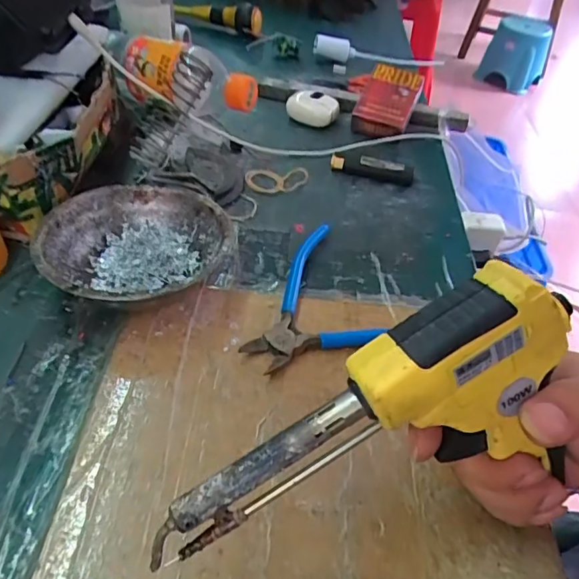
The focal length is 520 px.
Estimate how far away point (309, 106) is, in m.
0.544
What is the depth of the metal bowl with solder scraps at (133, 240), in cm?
36.8
